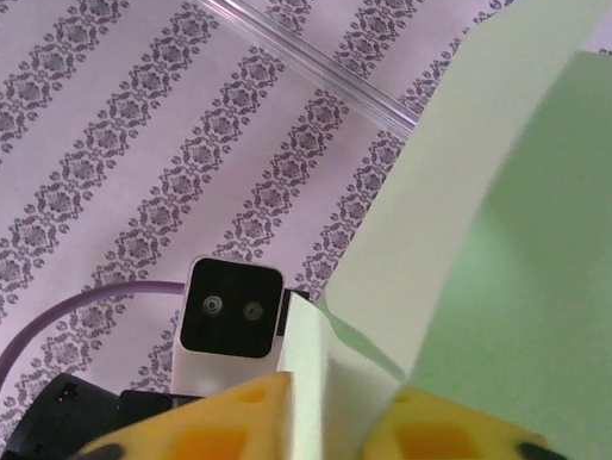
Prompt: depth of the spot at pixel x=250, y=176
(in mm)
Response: 784 millimeters from the camera.

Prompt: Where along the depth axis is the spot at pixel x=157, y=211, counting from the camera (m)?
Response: Depth: 0.745 meters.

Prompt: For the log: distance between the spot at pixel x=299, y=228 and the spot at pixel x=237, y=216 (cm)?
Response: ~10.4 centimeters

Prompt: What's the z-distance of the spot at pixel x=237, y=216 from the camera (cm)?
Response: 77.0 centimeters or so.

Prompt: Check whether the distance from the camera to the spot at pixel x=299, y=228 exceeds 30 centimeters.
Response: yes

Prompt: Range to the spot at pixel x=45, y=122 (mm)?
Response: Around 728 millimeters.

